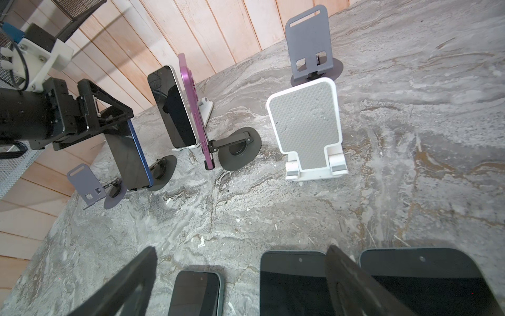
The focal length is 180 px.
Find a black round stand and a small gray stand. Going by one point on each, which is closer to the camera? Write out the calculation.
Black round stand: pixel (237, 155), depth ≈ 30.2 cm
Small gray stand: pixel (307, 35), depth ≈ 25.7 cm
Comparison: 25.7 < 30.2
Closer: small gray stand
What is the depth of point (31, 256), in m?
0.52
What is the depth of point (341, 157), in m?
0.20
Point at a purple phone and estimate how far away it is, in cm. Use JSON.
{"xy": [186, 76], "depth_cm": 18.4}
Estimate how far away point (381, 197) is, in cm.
17.5
